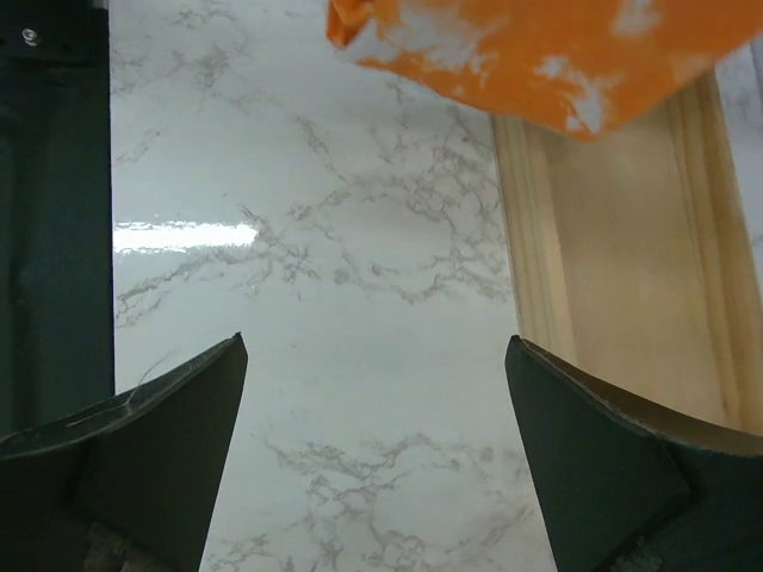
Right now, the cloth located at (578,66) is 213 mm from the gripper tips.
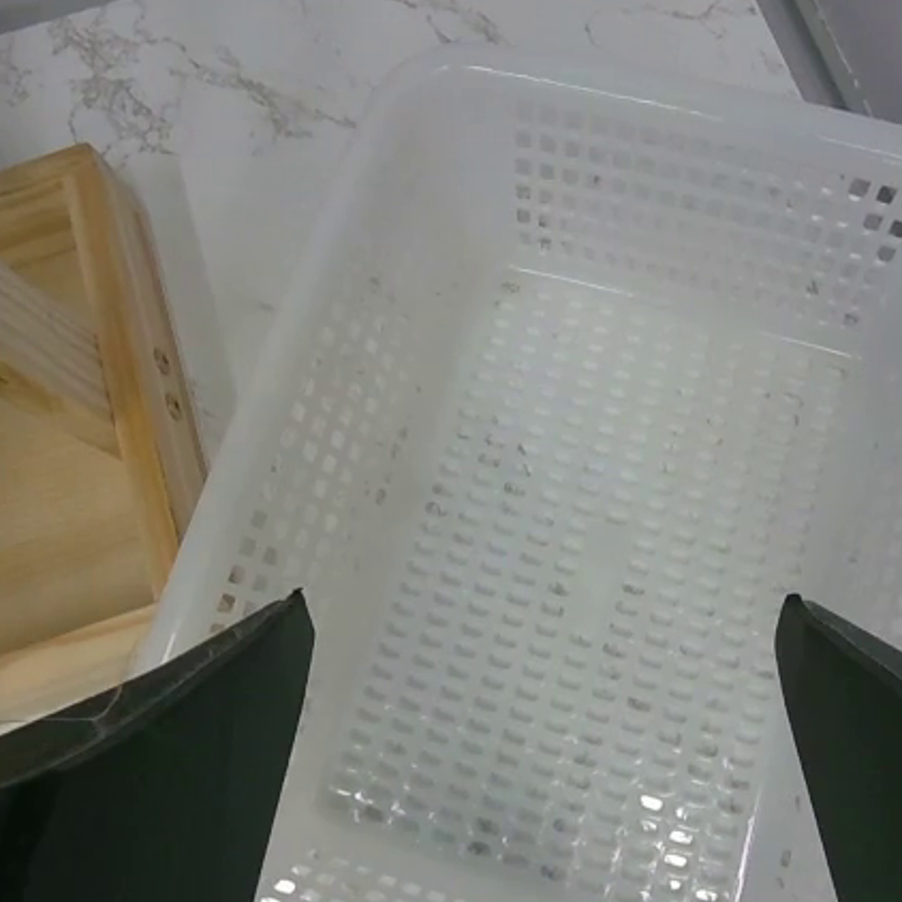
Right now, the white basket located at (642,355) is 268 mm from the gripper tips.
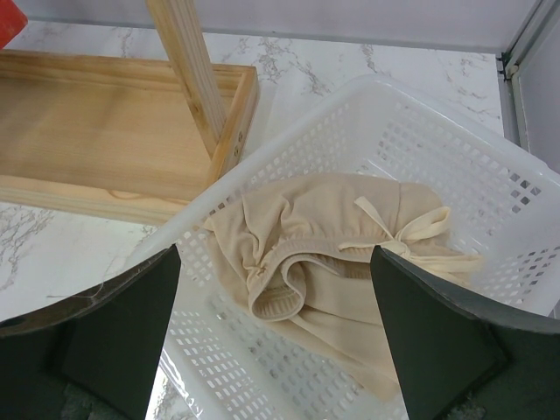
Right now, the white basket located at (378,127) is 306 mm from the gripper tips.
